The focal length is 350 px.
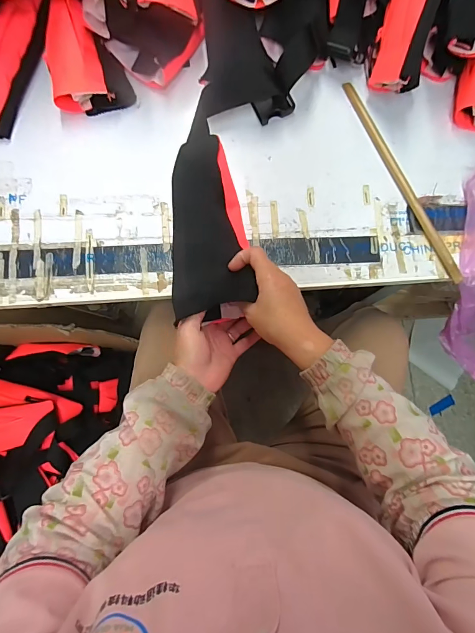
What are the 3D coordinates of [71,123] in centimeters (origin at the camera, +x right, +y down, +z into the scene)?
(-23.7, -27.5, 50.8)

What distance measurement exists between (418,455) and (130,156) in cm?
51.7

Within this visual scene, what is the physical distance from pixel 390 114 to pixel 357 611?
600mm

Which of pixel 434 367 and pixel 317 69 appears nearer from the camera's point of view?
pixel 317 69

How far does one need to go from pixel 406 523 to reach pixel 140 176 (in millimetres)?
519

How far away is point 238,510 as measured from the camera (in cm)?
31.3

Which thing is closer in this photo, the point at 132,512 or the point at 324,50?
the point at 132,512

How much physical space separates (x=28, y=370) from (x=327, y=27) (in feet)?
3.006

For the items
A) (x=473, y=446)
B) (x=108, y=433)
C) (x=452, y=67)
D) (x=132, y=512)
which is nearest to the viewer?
(x=132, y=512)

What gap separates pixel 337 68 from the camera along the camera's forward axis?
1.766 ft

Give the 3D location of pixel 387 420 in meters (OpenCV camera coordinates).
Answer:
(0.149, 0.104, 0.339)

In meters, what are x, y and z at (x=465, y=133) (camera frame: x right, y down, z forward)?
(0.344, -0.274, 0.525)

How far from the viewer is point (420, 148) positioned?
52.2cm

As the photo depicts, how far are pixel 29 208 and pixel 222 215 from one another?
0.878ft

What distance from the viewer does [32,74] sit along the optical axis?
496 mm

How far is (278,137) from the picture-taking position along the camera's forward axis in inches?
20.31

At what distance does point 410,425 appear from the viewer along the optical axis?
1.125ft

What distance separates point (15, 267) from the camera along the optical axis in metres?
0.464

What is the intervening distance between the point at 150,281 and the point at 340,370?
27.0 centimetres

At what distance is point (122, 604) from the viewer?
22.1cm

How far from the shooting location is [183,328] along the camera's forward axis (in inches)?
16.37

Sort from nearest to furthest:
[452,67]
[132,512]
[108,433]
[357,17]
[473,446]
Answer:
[132,512]
[108,433]
[357,17]
[452,67]
[473,446]

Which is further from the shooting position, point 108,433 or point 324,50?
point 324,50
